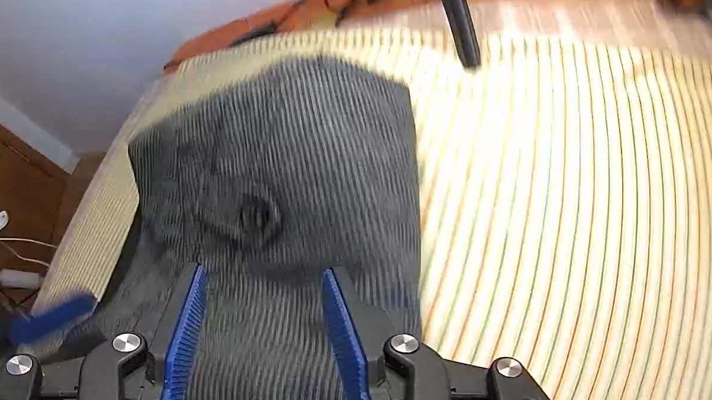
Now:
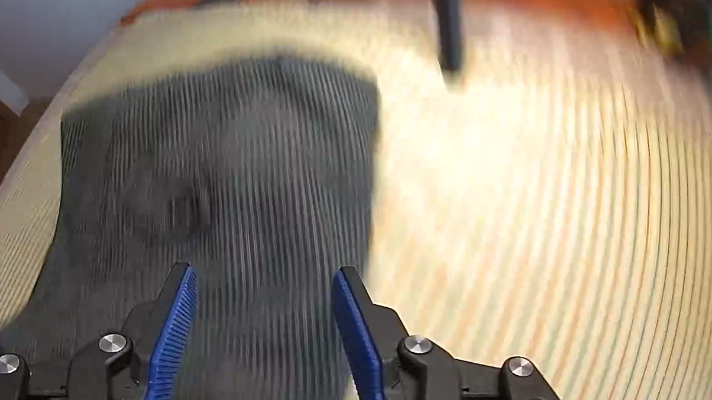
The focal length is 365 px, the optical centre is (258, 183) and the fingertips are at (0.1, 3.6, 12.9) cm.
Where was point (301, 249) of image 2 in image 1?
[356, 241]
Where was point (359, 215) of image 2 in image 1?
[403, 206]
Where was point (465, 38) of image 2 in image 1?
[477, 29]
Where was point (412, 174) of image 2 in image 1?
[446, 163]
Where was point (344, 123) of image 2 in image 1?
[380, 120]
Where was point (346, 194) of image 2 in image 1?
[390, 187]
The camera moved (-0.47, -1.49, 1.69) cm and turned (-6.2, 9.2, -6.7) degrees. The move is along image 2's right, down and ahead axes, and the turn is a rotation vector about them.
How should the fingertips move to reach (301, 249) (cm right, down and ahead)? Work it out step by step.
Match in image 1: (356, 241)
Lens distortion: small
With the camera's turn undone = (356, 241) rotated by (6.2, -9.2, 6.7) degrees = (290, 207)
Disparity in y = 207 - 249 = -42 px
Pixels from centre = 207 - 183 = 24 px
Depth = (focal length * move down - pixels from centre * move ahead) / disparity = (365 * (-1.49) - 24 * 1.69) / (-42) = (-543.85 - 40.56) / (-42) = -584.41 / (-42) = 13.9 cm
Right of the camera = (x - centre x) * depth / focal length = (301 - 258) * 13.9 / 365 = 1.6 cm
Down from the camera = (y - centre y) * depth / focal length = (249 - 183) * 13.9 / 365 = 2.5 cm
Offset = (right, down, depth) - fingertips = (1.6, 2.5, 13.9) - (0.1, 3.6, 12.9) = (1.5, -1.1, 1.0) cm
Between the fingers? maybe
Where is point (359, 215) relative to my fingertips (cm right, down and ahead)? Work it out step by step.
Match in image 1: (403, 206)
Lens distortion: small
With the camera's turn undone = (403, 206) rotated by (6.2, -9.2, 6.7) degrees = (337, 179)
Disparity in y = 179 - 215 = -36 px
Pixels from centre = 179 - 183 = -4 px
Depth = (focal length * move down - pixels from centre * move ahead) / disparity = (365 * (-1.49) - (-4) * 1.69) / (-36) = (-543.85 - (-6.76)) / (-36) = -537.09 / (-36) = 14.9 cm
Right of the camera: about 4.3 cm
Down from the camera: about 1.3 cm
Offset = (right, down, depth) - fingertips = (4.3, 1.3, 14.9) - (0.1, 3.6, 12.9) = (4.2, -2.3, 2.0) cm
Between the fingers? no
